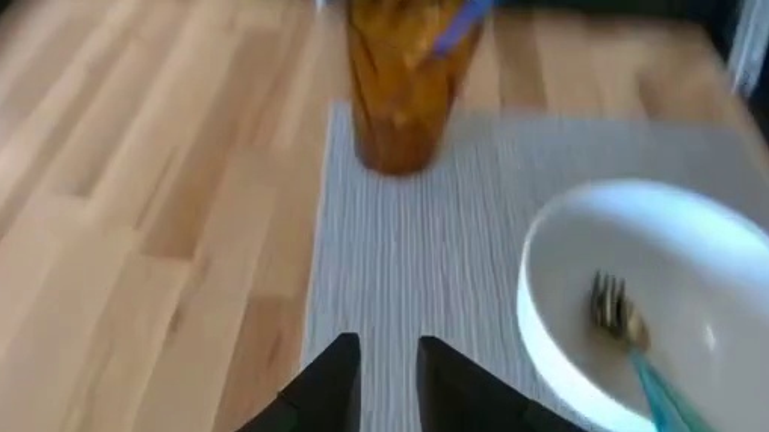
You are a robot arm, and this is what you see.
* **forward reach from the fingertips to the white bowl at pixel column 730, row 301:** 0.165 m
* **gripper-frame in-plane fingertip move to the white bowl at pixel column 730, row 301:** 0.210 m right, 0.055 m down
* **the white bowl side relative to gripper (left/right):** right
